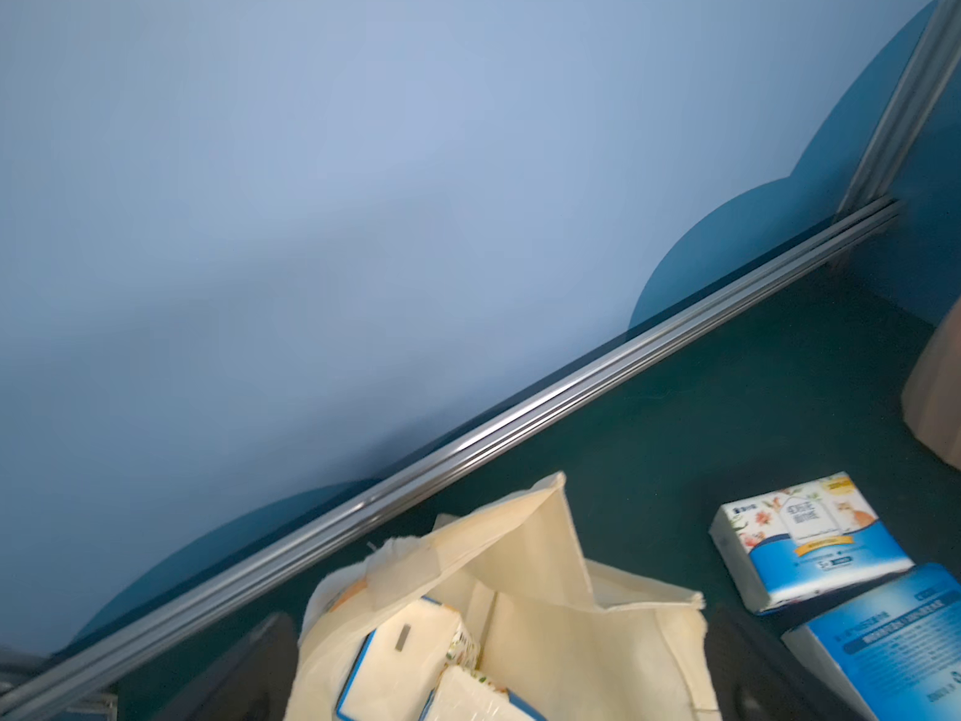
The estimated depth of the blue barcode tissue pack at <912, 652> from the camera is 12.8 in.
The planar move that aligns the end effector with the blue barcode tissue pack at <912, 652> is 13.0 in right and 9.7 in down.
